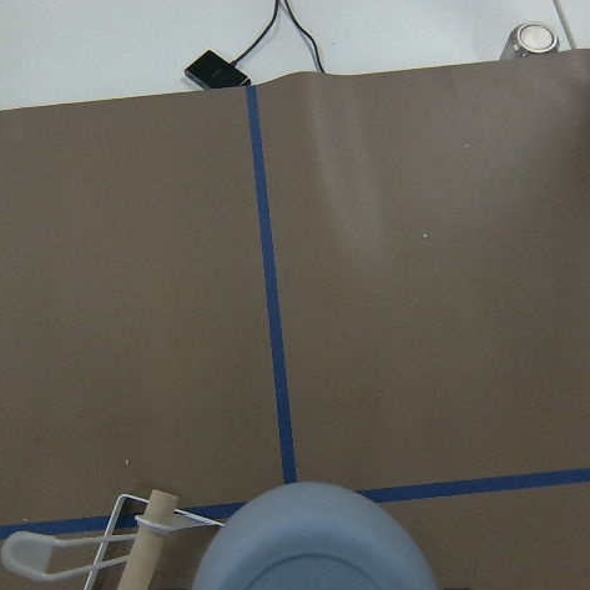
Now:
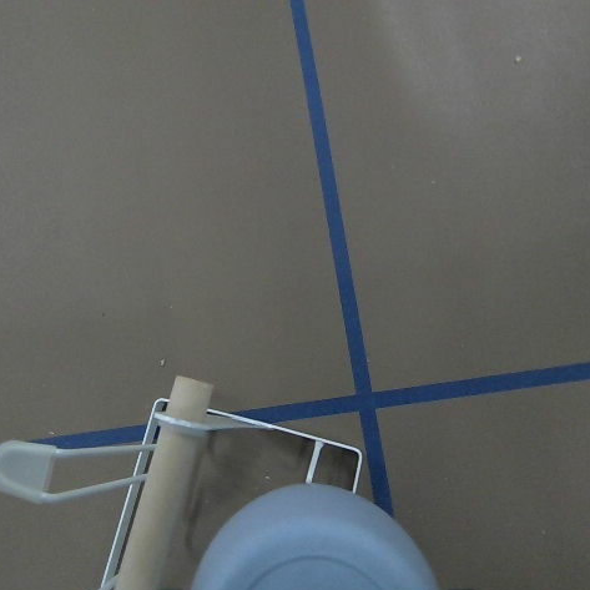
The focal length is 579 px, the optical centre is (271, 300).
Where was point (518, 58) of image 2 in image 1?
[425, 235]
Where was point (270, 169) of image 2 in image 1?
[228, 305]
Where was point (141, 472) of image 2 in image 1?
[101, 559]
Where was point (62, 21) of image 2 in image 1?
[67, 168]
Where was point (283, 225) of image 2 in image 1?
[236, 352]
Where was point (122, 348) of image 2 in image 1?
[94, 448]
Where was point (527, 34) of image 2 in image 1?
[432, 217]
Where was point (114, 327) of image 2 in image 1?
[88, 429]
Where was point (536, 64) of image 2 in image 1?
[438, 241]
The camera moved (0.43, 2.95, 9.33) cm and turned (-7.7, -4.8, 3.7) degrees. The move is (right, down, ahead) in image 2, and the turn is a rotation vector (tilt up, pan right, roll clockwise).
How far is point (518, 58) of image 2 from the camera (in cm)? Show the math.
Match in image 1: (425, 235)
Lens distortion: small
With the camera's turn undone = (425, 235) rotated by (7.7, 4.8, -3.7) degrees = (476, 140)
Parallax in y = 140 - 58 = 82 px
Pixels from centre = 140 - 300 = -160 px
Depth = (focal length * move down - pixels from centre * move ahead) / parallax = (579 * 2.95 - (-160) * 9.33) / 82 = (1708.05 - (-1492.8)) / 82 = 3200.85 / 82 = 39.0 cm
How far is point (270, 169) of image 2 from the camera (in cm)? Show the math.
Match in image 1: (228, 305)
Lens distortion: small
With the camera's turn undone = (228, 305) rotated by (7.7, 4.8, -3.7) degrees = (274, 228)
Parallax in y = 228 - 169 = 59 px
Pixels from centre = 228 - 300 = -72 px
Depth = (focal length * move down - pixels from centre * move ahead) / parallax = (579 * 2.95 - (-72) * 9.33) / 59 = (1708.05 - (-671.76)) / 59 = 2379.81 / 59 = 40.3 cm
